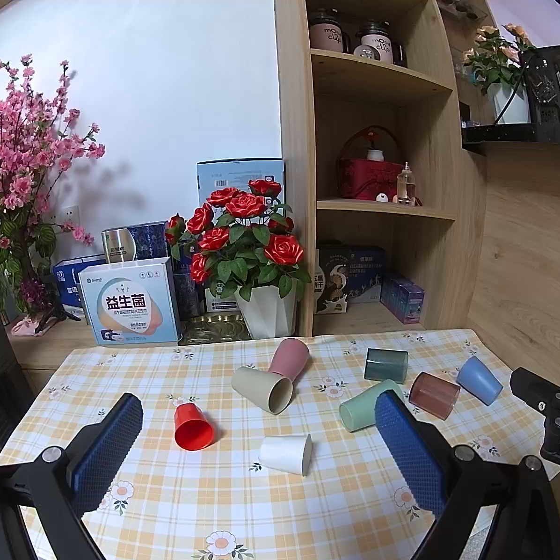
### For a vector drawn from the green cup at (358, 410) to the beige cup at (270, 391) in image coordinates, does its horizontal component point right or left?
left

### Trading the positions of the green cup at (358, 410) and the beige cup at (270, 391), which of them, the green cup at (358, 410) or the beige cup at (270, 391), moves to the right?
the beige cup

